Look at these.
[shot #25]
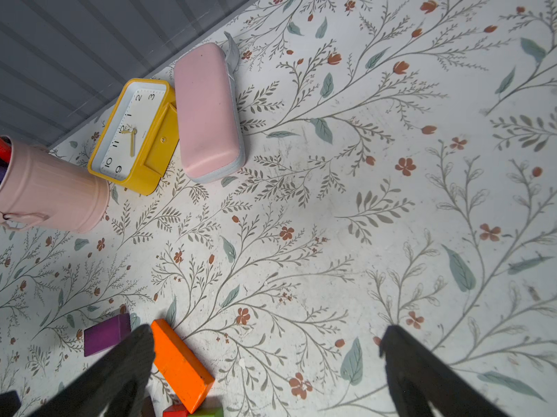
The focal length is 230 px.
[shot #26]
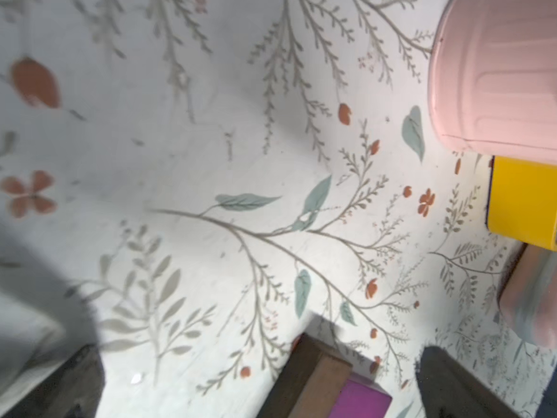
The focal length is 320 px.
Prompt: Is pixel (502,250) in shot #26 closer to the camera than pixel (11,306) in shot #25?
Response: Yes.

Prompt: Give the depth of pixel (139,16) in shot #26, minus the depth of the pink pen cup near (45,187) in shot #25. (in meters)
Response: -0.192 m.

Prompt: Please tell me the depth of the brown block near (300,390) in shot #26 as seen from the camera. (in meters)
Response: 0.151 m.

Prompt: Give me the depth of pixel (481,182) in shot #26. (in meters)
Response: 0.239 m.

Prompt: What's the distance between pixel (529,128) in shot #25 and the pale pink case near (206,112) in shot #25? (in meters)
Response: 0.304 m.

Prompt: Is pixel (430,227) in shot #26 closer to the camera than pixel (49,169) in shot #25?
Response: Yes.

